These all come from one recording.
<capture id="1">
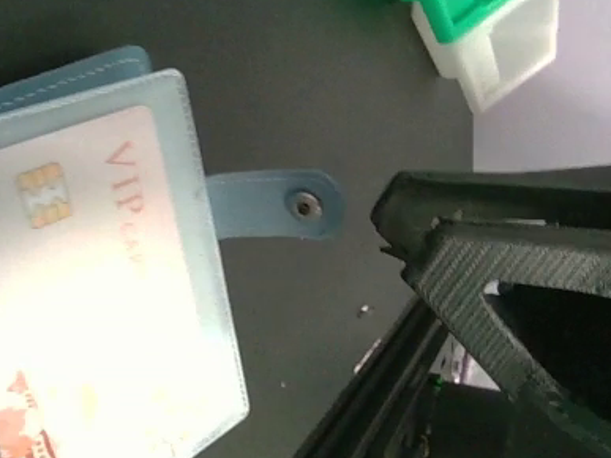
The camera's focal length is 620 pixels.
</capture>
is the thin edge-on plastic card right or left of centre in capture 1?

Left.

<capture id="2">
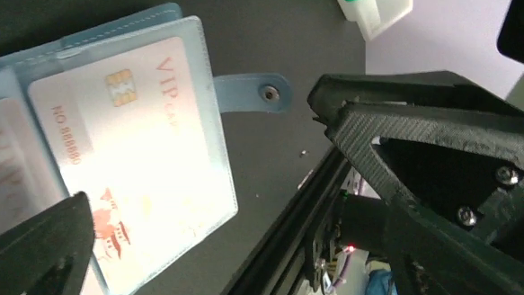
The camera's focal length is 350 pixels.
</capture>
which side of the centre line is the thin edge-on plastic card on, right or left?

Left.

